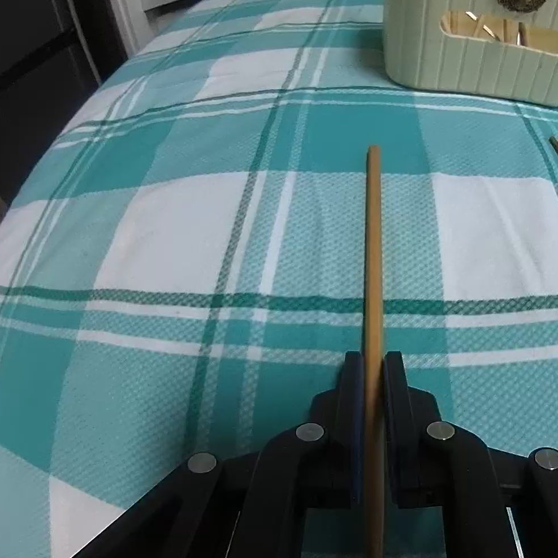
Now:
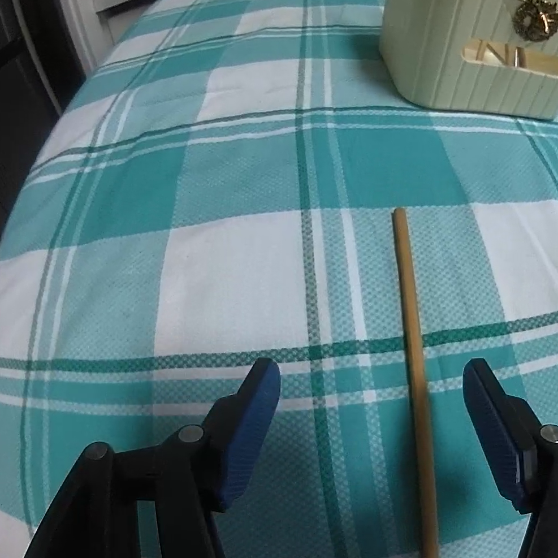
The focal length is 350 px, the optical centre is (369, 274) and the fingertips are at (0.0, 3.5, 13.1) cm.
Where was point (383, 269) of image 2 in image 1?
[310, 229]
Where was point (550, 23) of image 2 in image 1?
out of view
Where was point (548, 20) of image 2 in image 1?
out of view
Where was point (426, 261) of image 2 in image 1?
[361, 225]
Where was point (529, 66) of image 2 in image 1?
[526, 45]
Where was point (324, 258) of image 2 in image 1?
[255, 214]
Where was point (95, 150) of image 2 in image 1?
[107, 123]
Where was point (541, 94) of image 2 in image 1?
[542, 74]
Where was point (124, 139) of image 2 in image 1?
[132, 115]
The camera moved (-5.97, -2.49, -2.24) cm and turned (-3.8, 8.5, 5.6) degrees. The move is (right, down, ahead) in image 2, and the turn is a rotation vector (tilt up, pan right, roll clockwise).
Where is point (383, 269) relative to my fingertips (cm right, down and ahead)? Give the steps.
Same point in image 1: (310, 229)
Lens distortion: small
With the camera's turn undone = (310, 229) rotated by (3.8, -8.5, -5.6) degrees = (248, 212)
Shift in x = 248 − 383 = -135 px
Pixels from centre = 248 − 369 = -121 px
Depth = (focal length × move right − pixels from centre × move ahead) ÷ shift = (350 × (-5.97) − (-121) × (-2.24)) ÷ (-135) = (-2089.5 − 271.04) ÷ (-135) = -2360.54 ÷ (-135) = 17.5 cm
Right of the camera = (x − centre x) × depth ÷ focal length = (383 − 369) × 17.5 ÷ 350 = 0.7 cm
Down from the camera = (y − centre y) × depth ÷ focal length = (269 − 274) × 17.5 ÷ 350 = -0.2 cm
Offset = (right, down, depth) − fingertips = (0.7, -0.2, 17.5) − (0.0, 3.5, 13.1) = (0.7, -3.7, 4.4) cm
Between the fingers? no
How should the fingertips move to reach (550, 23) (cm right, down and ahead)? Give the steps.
Same point in image 1: out of view, so can't triangulate
Depth by eye ≈ 17.1 cm
Right of the camera ≈ 12.6 cm
Down from the camera ≈ -17.5 cm
Offset = (right, down, depth) − fingertips = (12.6, -17.5, 17.1) − (0.0, 3.5, 13.1) = (12.6, -21.0, 4.0) cm
Between the fingers? no
